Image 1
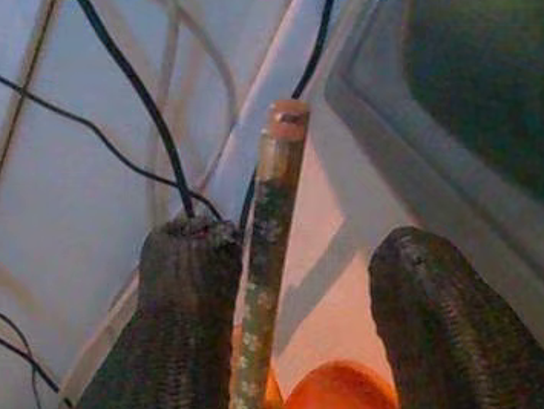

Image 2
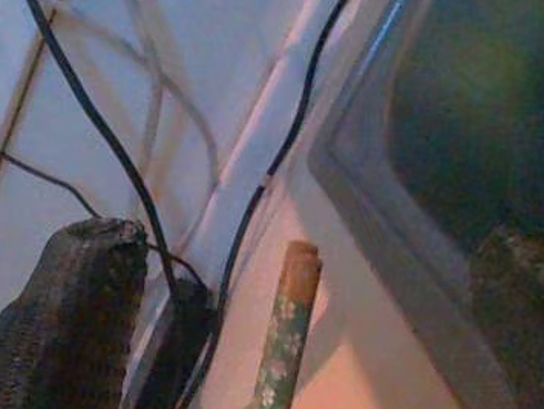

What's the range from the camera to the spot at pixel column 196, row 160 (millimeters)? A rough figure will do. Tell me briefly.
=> Roughly 481 millimeters.
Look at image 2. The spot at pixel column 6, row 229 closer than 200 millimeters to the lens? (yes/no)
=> No.
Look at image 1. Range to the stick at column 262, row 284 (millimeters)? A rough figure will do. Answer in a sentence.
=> That's 114 millimeters.
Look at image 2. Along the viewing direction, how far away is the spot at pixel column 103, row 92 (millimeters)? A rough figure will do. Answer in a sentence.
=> It's roughly 437 millimeters from the lens.
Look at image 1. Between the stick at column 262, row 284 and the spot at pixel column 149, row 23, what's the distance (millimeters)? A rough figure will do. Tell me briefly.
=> Somewhere around 371 millimeters.
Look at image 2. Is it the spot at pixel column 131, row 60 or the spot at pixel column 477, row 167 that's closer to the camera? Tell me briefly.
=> the spot at pixel column 477, row 167
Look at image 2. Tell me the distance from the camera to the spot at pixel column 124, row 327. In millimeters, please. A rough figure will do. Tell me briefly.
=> Roughly 90 millimeters.
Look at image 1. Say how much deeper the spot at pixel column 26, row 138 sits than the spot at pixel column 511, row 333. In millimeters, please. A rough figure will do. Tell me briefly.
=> Roughly 397 millimeters.
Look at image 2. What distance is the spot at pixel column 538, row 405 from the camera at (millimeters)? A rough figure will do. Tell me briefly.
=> Looks like 83 millimeters.
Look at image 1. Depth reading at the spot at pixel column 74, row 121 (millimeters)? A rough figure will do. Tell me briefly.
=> Somewhere near 465 millimeters.
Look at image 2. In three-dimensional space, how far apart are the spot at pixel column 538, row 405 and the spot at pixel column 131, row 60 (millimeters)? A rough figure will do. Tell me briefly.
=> About 398 millimeters.
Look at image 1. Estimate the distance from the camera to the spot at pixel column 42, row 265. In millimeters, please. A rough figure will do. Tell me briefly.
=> 518 millimeters from the camera.
